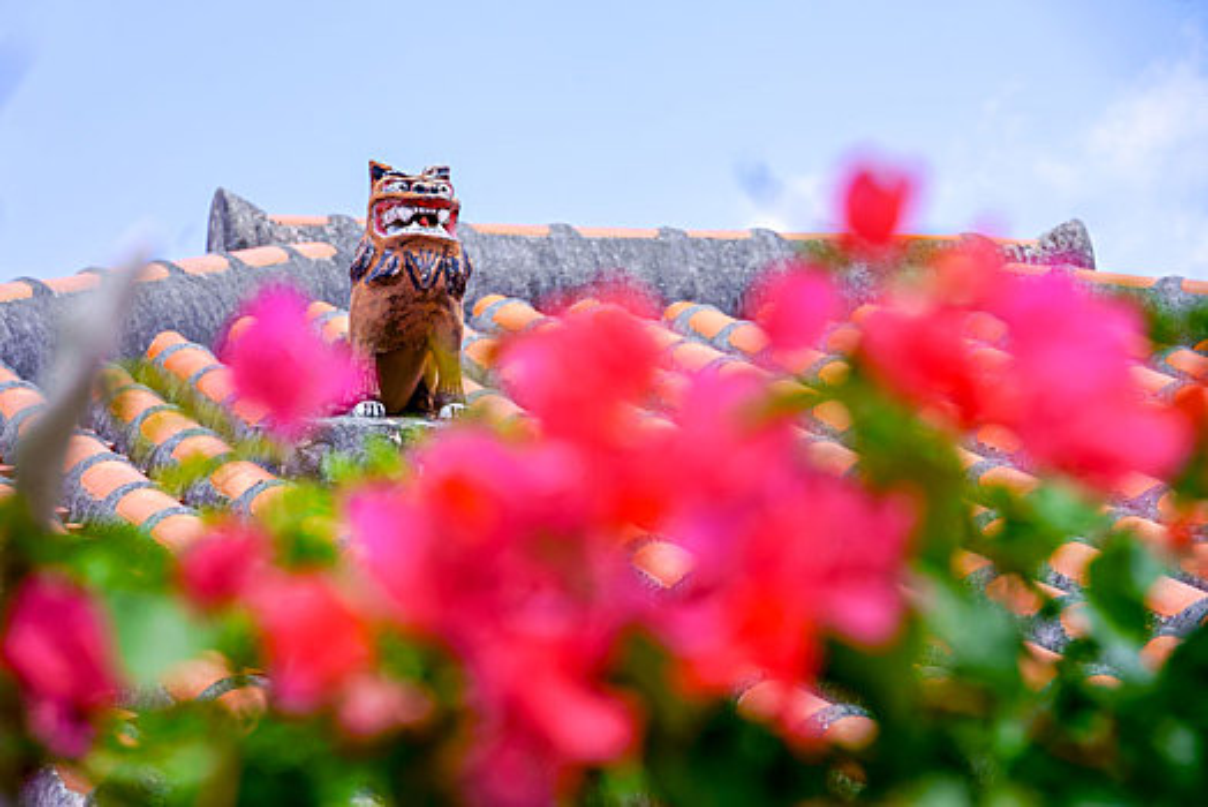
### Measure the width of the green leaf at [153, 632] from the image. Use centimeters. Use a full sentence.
From the image, the width of the green leaf at [153, 632] is estimated at 2.8 centimeters.

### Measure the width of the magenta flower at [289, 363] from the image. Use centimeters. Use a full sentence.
From the image, the width of the magenta flower at [289, 363] is estimated at 3.8 centimeters.

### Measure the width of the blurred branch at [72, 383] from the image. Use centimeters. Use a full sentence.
From the image, the width of the blurred branch at [72, 383] is estimated at 1.3 centimeters.

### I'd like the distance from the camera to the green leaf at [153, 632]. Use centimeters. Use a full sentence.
Looking through the camera, the green leaf at [153, 632] is about 56.6 centimeters away.

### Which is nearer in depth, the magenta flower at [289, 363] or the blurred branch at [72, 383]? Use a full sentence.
Of the blurred branch at [72, 383] and the magenta flower at [289, 363], the one nearer the lens is the blurred branch.

